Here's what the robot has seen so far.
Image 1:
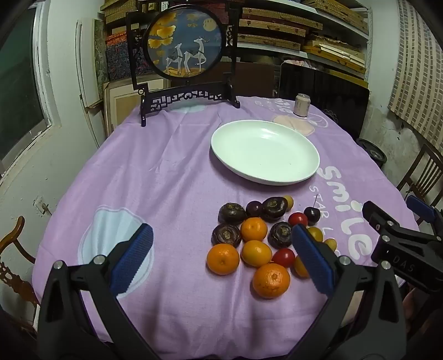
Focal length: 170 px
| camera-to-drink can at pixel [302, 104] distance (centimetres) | 59.2 |
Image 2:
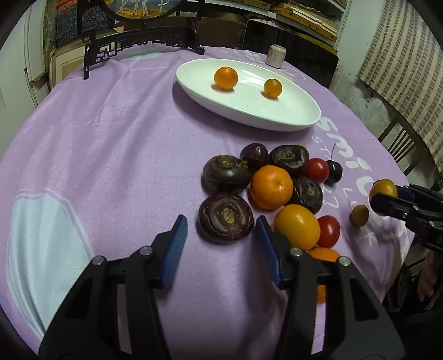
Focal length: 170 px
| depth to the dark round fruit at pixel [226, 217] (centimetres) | 11.5 |
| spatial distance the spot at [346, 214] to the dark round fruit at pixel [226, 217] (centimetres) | 15.4 |
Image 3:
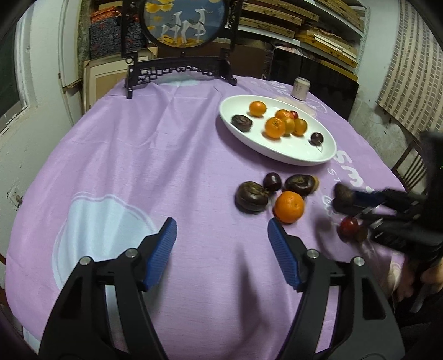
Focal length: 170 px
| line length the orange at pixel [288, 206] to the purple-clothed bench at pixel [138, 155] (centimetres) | 21.9 |
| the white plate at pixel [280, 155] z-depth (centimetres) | 23.5 |
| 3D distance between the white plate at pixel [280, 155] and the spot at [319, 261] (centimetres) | 18.7 |
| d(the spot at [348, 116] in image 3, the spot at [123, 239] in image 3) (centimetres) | 195.5 |
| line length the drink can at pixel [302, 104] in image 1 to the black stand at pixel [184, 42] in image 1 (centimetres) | 51.0 |
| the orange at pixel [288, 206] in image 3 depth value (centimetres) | 18.0 |
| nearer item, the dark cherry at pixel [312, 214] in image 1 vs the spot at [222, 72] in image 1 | dark cherry at pixel [312, 214] in image 1 |
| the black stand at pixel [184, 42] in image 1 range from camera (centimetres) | 44.7 |
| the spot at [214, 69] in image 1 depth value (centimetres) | 113.3 |
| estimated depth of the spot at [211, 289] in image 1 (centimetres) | 17.7 |
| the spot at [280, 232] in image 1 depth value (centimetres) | 22.4 |
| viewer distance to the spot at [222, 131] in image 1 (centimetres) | 42.0 |
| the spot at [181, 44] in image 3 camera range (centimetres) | 42.0 |
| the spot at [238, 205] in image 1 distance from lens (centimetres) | 25.4 |
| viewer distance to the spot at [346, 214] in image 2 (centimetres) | 15.9 |
